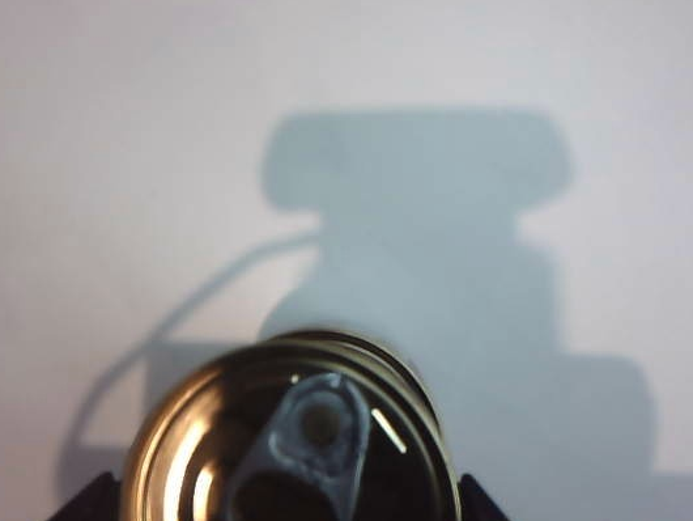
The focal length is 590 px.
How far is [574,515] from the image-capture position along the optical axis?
0.16 meters

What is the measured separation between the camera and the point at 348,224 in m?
0.17

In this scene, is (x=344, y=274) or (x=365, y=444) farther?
(x=344, y=274)

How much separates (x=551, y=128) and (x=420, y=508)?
0.12 meters

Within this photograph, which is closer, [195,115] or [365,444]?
[365,444]

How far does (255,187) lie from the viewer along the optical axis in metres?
0.18

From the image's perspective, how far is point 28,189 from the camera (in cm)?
18.6

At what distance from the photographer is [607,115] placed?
0.547ft

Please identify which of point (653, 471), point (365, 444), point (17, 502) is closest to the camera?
point (365, 444)

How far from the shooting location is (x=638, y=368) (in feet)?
0.53

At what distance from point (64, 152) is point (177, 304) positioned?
0.06 meters

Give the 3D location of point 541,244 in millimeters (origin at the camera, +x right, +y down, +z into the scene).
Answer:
(55, -5, 167)

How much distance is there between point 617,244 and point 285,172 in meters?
0.10

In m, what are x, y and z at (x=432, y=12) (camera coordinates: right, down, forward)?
(0.025, -0.072, 0.174)

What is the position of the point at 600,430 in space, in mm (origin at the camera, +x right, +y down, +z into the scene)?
(69, 46, 163)

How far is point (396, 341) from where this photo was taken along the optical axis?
0.17 metres

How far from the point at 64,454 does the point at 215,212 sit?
0.09 m

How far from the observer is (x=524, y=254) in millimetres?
167

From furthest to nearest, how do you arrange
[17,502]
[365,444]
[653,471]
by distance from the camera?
[17,502] > [653,471] > [365,444]

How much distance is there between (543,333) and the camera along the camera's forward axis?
6.52 inches

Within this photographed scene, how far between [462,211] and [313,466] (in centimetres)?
9.7

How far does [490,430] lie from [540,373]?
0.02 metres
